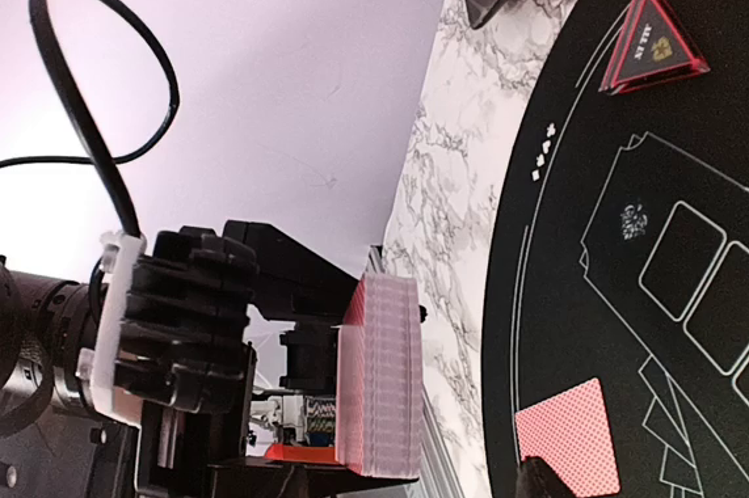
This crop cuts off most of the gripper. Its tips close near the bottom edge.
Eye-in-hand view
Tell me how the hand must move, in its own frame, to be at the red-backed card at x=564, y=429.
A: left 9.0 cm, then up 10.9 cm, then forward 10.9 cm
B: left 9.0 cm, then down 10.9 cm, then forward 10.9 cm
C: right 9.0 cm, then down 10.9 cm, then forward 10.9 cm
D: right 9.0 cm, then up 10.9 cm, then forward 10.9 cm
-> C
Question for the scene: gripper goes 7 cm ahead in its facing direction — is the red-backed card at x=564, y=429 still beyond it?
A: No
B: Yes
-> B
